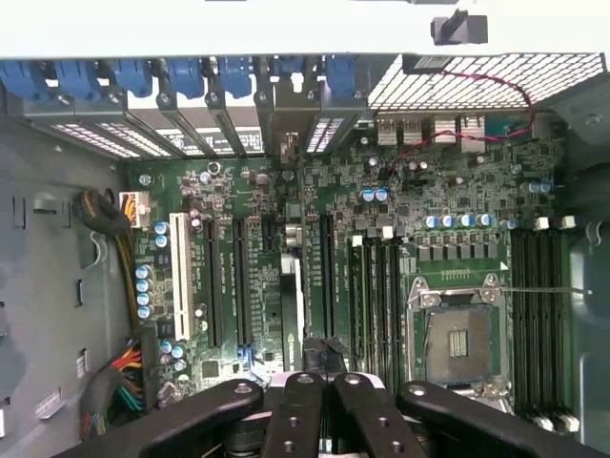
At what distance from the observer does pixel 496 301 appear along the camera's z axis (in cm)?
27.9

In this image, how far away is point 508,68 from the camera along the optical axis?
166 millimetres

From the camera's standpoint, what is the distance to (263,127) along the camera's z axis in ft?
0.621

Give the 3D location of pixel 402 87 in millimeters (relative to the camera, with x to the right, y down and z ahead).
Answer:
(52, -77, 196)

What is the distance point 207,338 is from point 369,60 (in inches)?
8.08

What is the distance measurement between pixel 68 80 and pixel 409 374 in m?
0.269

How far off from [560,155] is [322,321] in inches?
8.65

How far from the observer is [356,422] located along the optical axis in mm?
85

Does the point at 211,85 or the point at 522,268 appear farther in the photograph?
the point at 522,268

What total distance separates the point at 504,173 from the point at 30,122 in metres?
0.293

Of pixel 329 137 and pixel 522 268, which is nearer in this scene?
pixel 329 137

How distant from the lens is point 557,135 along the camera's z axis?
281 mm

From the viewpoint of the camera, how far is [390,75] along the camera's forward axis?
179 mm

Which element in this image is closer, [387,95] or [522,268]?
[387,95]

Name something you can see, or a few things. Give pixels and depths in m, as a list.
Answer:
- glossy green circuit board (285, 276): 0.202 m
- green motherboard (399, 239): 0.261 m

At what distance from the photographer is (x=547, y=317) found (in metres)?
0.281

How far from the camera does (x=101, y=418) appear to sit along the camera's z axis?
197 millimetres

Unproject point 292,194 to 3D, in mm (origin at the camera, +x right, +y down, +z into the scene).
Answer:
(-9, -28, 268)
